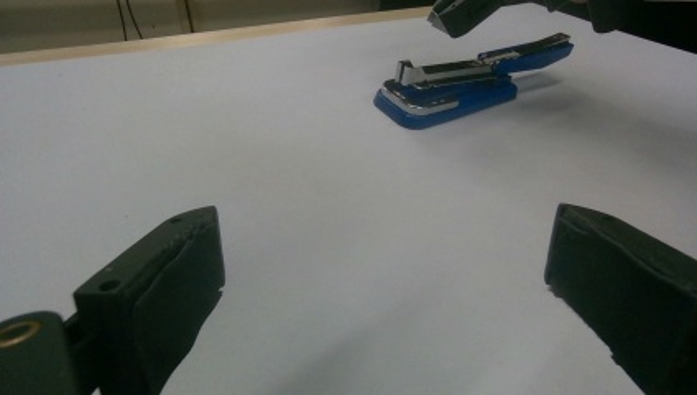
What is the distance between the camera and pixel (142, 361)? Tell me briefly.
The distance from the camera to pixel (142, 361) is 63 mm.
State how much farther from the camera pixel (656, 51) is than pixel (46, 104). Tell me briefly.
Relative to the camera, pixel (656, 51) is deeper than pixel (46, 104) by 196 mm.
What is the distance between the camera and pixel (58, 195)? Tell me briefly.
Relative to the camera, pixel (58, 195) sits at a depth of 198 mm.
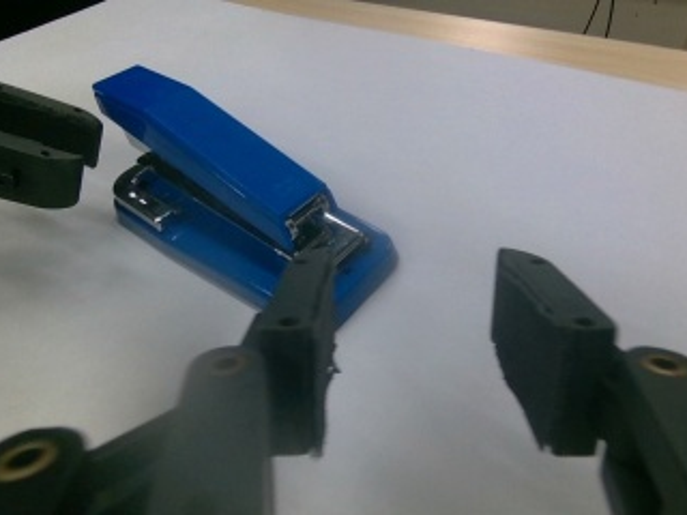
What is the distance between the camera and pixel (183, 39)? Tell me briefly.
The distance from the camera to pixel (183, 39) is 377 mm.
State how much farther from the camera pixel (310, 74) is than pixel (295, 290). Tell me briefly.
Relative to the camera, pixel (310, 74) is deeper than pixel (295, 290) by 221 mm.
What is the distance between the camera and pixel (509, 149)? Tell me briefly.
Relative to the camera, pixel (509, 149) sits at a depth of 217 mm.
